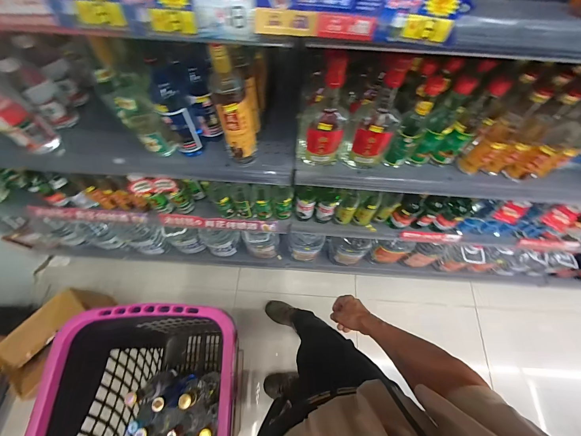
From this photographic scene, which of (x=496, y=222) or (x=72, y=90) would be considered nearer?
(x=72, y=90)

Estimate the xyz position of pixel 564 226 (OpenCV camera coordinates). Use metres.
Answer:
(0.833, 0.027, 0.792)

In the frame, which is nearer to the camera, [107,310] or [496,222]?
[107,310]

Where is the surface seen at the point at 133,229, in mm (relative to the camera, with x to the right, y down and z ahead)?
(-641, 49, 1066)

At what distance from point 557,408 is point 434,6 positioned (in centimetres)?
197.8

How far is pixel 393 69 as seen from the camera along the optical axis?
1.376ft

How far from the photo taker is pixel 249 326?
1271 millimetres

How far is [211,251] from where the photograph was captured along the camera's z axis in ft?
3.914

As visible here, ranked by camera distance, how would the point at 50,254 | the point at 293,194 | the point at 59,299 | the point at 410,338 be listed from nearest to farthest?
the point at 410,338 < the point at 293,194 < the point at 59,299 < the point at 50,254

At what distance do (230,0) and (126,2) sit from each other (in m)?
0.120

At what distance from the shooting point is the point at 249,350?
1243 mm

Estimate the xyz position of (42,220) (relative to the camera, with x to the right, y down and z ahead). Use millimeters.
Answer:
(-980, 13, 1029)

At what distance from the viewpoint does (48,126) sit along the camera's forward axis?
0.603 m

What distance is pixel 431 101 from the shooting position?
0.482 m

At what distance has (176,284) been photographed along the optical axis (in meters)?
1.269

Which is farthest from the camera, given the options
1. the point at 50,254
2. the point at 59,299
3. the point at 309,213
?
the point at 50,254

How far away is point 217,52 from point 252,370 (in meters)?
1.245

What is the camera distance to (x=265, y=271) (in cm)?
129.0

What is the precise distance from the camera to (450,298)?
53.68 inches

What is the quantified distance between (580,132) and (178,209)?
1017 millimetres

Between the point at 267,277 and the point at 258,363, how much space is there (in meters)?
0.391

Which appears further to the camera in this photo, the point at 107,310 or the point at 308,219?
the point at 308,219

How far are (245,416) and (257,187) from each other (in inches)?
38.59
